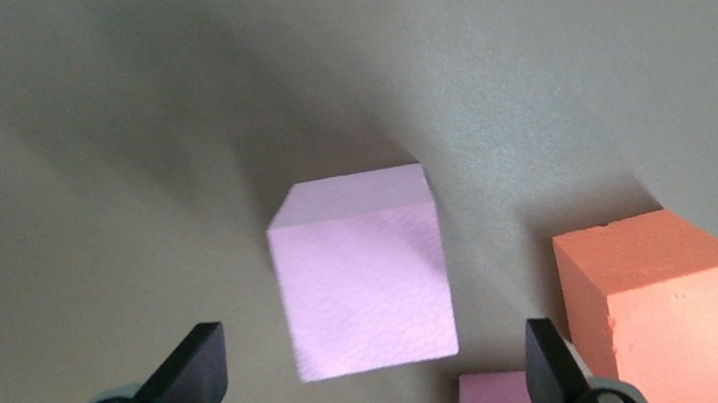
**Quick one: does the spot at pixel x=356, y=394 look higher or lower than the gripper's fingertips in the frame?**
lower

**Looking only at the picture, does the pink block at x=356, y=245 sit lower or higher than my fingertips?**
higher

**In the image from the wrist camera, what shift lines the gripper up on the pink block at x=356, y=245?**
left 8 mm and up 23 mm

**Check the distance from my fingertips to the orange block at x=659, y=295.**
109 mm

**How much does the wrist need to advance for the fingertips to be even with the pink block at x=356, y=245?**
13 mm

